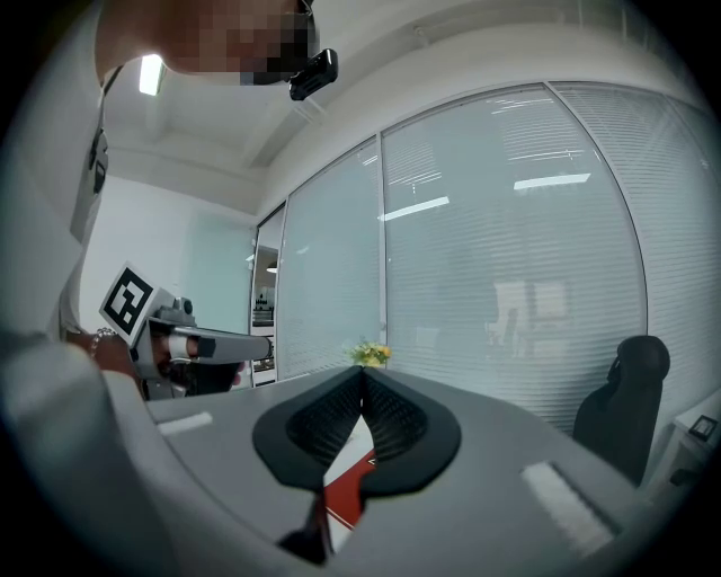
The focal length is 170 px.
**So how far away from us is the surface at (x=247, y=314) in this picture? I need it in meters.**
The depth is 2.019 meters.

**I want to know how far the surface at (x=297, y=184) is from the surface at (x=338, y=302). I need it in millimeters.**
Looks like 1256 millimeters.

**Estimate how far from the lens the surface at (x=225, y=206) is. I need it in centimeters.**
It's roughly 178.5 centimeters from the lens.

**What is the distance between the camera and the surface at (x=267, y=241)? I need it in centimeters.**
Close to 236.2 centimeters.

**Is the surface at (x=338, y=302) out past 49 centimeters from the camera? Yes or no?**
Yes.

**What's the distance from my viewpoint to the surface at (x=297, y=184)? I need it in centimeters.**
It's roughly 143.9 centimeters from the lens.

